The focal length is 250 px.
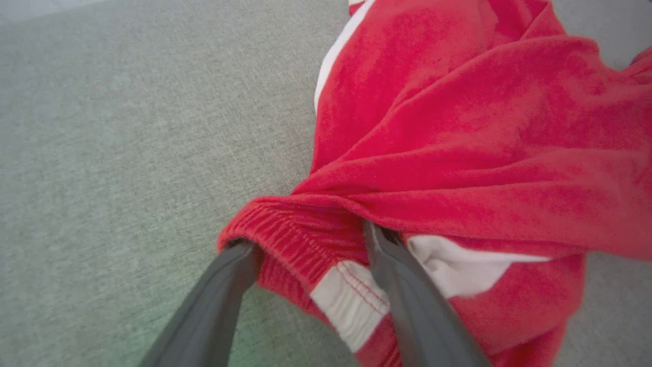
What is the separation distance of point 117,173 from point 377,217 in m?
0.125

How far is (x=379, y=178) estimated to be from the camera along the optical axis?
106 mm

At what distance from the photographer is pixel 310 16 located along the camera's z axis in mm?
195

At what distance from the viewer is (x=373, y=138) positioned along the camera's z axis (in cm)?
11.2

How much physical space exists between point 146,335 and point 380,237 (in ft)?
0.302

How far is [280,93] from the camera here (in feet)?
0.499

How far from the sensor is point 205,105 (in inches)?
5.73

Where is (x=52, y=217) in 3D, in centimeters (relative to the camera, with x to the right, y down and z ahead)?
(-12.3, 1.8, 10.9)

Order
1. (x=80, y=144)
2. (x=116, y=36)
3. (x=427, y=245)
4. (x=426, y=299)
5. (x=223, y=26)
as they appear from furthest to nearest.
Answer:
(x=223, y=26) → (x=116, y=36) → (x=80, y=144) → (x=427, y=245) → (x=426, y=299)

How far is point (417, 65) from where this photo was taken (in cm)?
13.6

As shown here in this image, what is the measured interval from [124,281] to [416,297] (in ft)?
0.357

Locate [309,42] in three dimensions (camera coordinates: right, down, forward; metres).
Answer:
(-0.010, -0.096, 0.178)

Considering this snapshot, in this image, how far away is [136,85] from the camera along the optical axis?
151mm

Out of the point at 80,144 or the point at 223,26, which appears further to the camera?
the point at 223,26

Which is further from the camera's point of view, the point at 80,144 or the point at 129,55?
the point at 129,55

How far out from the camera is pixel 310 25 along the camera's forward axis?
0.189 m

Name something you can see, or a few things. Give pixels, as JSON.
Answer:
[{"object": "gathered waistband", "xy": [286, 230]}]

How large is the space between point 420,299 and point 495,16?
200mm
